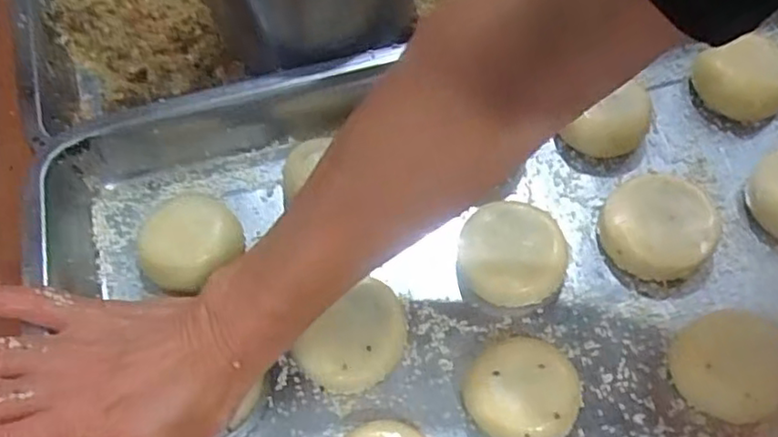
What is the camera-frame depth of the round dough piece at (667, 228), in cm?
37.2
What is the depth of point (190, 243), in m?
0.36
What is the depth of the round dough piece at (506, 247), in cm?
36.2
